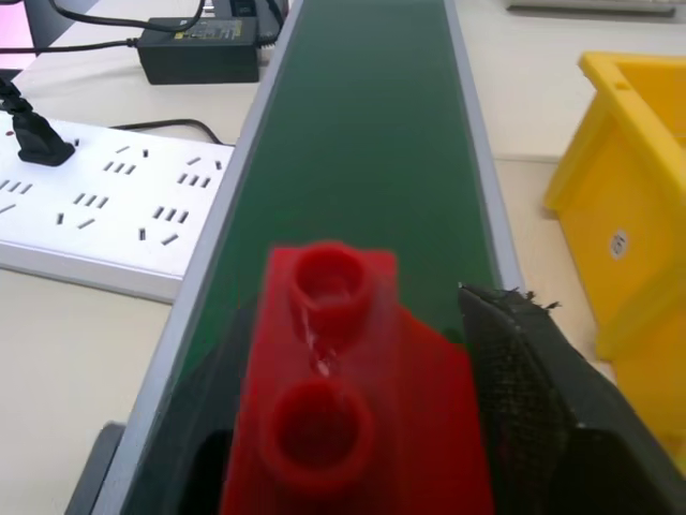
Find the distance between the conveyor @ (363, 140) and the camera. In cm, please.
16.0

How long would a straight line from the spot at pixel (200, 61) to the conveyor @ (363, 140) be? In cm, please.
22.5

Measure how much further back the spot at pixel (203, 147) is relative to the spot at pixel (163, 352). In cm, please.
12.8

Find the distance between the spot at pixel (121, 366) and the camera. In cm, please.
17.6

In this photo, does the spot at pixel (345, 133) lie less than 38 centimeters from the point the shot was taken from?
yes

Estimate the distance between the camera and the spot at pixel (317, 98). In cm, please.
17.9

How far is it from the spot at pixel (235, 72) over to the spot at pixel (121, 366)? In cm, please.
24.5

